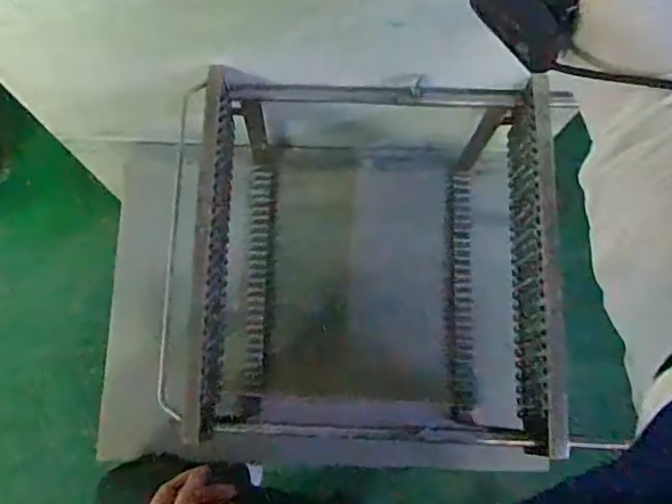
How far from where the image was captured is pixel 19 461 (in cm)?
137.3

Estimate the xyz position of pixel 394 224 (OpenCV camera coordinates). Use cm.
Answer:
(8.4, -4.0, 96.0)

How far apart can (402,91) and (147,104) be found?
1.046 ft

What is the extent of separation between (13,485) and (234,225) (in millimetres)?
879

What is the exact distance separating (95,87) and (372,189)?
0.40 meters

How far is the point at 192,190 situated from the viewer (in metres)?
0.70

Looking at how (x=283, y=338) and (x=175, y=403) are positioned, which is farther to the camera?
(x=283, y=338)

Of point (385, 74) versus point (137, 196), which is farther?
point (137, 196)

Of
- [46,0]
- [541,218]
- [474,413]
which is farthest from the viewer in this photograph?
[474,413]

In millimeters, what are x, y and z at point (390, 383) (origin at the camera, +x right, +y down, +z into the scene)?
(76, 183, 923)

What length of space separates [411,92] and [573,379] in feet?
1.16

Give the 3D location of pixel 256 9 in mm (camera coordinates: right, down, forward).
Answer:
(-78, -235, 637)

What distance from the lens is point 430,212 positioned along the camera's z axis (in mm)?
954

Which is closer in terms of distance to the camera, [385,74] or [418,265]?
[385,74]

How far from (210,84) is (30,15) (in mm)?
191

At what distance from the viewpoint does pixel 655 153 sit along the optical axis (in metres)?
0.37

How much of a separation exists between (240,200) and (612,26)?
0.62 meters

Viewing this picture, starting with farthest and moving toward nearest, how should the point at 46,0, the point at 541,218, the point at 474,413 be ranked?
the point at 474,413 > the point at 541,218 > the point at 46,0

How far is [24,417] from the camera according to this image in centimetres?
138.1

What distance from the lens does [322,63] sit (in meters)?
0.71

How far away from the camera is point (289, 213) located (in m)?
0.95

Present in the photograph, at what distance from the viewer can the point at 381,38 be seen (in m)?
0.68

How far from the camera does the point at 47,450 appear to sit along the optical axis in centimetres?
135.2
